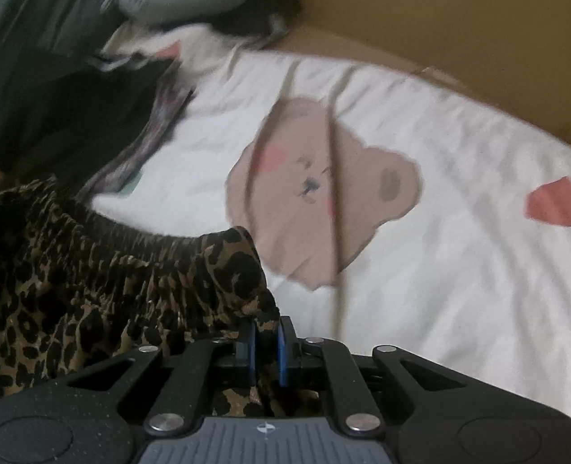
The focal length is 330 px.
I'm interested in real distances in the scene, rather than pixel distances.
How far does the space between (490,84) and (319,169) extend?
0.829 feet

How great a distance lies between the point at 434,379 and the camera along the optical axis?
0.236 ft

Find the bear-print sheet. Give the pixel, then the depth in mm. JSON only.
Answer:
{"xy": [450, 221], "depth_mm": 246}

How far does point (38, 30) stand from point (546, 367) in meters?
0.90

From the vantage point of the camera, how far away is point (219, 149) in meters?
0.36

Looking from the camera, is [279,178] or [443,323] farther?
[279,178]

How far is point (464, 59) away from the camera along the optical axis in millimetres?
336

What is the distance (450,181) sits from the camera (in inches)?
10.55

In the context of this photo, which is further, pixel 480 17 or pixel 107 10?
pixel 107 10

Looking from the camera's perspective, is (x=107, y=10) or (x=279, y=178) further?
(x=107, y=10)

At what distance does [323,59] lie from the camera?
41.1 cm

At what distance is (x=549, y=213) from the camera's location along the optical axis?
22.1 centimetres

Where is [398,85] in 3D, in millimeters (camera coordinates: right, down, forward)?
(136, -177, 356)

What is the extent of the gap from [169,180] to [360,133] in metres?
0.21

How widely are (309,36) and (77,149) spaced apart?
0.43 meters

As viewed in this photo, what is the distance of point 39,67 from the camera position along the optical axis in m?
0.35

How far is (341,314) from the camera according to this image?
0.746 ft

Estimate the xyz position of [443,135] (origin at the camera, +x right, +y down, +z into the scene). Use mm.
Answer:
(160, -99, 300)
